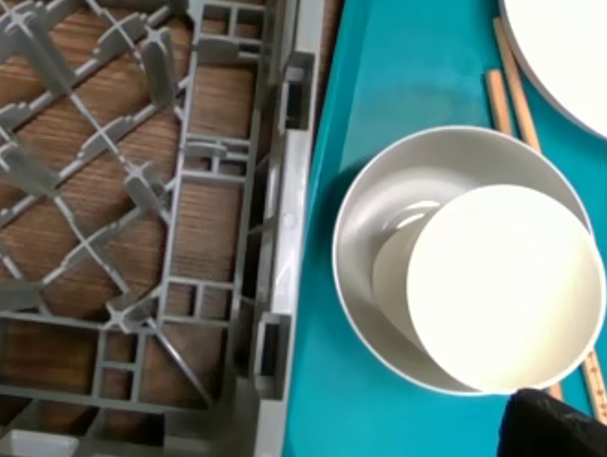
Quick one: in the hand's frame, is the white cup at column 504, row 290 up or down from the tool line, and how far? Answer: The up/down move of the end effector in its own frame that lines it up with the white cup at column 504, row 290 is 6.8 centimetres down.
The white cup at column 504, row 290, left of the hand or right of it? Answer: To bring the tool in line with the white cup at column 504, row 290, nudge it right.
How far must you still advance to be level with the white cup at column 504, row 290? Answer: The gripper's remaining advance to be level with the white cup at column 504, row 290 is 13.2 centimetres.
